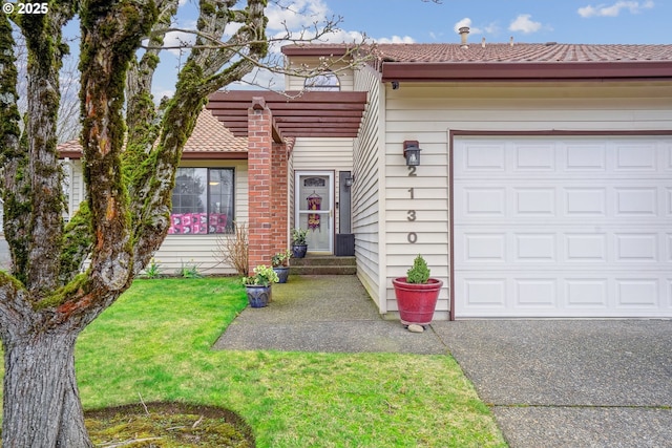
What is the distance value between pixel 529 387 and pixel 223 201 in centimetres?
750

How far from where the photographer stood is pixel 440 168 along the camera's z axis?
15.1 feet

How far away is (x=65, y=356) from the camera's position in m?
1.70

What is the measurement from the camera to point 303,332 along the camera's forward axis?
400 centimetres

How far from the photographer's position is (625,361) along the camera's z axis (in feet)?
10.3

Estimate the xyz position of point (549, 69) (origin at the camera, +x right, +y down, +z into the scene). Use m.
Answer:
(2.25, -1.62, 4.15)

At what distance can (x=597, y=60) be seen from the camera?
4.18m

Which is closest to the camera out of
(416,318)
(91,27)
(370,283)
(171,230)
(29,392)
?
(91,27)

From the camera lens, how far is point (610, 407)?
2369 millimetres

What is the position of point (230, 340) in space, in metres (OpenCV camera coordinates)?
(-0.99, 1.10, 3.71)

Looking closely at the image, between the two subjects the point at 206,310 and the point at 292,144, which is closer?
the point at 206,310

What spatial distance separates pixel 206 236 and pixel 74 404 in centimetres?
722

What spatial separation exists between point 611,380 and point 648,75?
3.26m

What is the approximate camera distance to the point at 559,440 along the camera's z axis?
202cm

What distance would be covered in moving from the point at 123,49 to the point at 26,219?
3.02 ft

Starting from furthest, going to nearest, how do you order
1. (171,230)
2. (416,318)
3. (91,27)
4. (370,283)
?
(171,230)
(370,283)
(416,318)
(91,27)

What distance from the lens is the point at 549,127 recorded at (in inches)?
181

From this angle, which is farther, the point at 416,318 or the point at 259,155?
the point at 259,155

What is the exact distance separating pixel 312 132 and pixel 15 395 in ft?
20.8

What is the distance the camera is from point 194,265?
8719 millimetres

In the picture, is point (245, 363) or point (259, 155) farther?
point (259, 155)

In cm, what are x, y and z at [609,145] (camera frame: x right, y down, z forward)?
(320, -92, 462)

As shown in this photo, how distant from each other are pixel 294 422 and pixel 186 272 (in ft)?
22.6
